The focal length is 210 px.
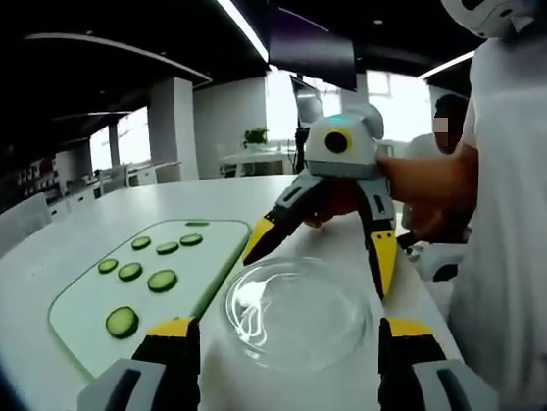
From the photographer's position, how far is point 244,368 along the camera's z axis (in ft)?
0.32

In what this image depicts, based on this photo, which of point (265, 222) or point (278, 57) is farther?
point (278, 57)

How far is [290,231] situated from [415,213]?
998 mm

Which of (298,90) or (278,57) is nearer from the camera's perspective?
(278,57)

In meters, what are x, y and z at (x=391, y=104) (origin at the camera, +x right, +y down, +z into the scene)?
(2.571, -2.318, 3.689)

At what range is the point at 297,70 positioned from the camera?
0.74 m

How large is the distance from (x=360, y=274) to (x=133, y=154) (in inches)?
237.58

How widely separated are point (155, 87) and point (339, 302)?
5.07 metres

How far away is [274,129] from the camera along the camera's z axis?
441.4 cm

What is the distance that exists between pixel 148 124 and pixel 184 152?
1.22 metres

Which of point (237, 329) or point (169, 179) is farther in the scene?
point (169, 179)

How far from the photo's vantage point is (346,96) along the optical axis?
3911 mm

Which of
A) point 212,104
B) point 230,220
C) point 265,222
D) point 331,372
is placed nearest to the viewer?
point 331,372

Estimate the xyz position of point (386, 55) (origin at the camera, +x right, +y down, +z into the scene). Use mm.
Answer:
(2209, -3142, 2934)

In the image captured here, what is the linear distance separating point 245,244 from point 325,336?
0.16 meters

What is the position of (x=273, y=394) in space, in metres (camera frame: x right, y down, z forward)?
(-0.002, 0.103, 0.078)

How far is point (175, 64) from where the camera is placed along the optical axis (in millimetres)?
2857

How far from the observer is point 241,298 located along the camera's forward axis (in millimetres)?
161

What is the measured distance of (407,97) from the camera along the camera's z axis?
11.550 feet

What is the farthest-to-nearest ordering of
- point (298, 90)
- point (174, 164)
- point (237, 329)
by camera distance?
point (174, 164)
point (298, 90)
point (237, 329)

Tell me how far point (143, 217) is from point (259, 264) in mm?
330

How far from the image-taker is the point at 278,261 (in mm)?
213

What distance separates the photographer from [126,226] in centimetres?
34.7
